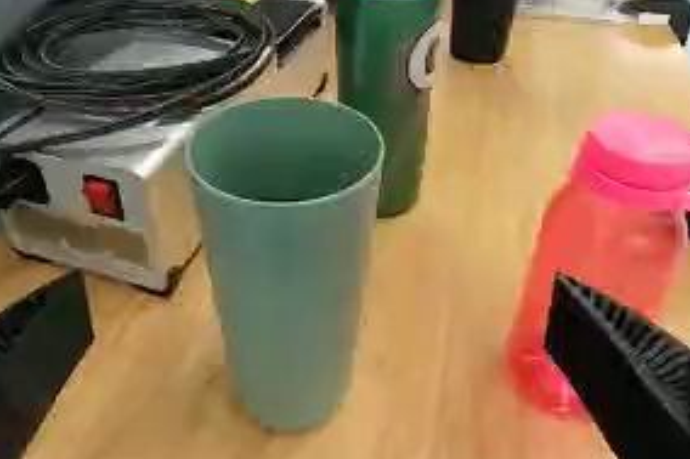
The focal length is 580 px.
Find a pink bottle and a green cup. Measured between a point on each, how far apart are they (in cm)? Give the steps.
Pink bottle: pixel (601, 253), depth ~ 26.7 cm
Green cup: pixel (287, 280), depth ~ 24.4 cm
Offset in the image plane ~ 14.3 cm
Depth offset = 26.7 - 24.4 = 2.3 cm
Total distance = sqrt(offset in the image plane**2 + depth offset**2) = sqrt(14.3**2 + 2.3**2) = 14.5 cm
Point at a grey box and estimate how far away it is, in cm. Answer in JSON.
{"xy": [159, 202], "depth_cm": 36.3}
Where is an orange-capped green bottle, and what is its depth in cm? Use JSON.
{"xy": [392, 83], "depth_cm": 40.1}
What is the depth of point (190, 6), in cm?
50.8
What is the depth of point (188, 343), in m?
0.368
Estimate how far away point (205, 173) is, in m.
0.275
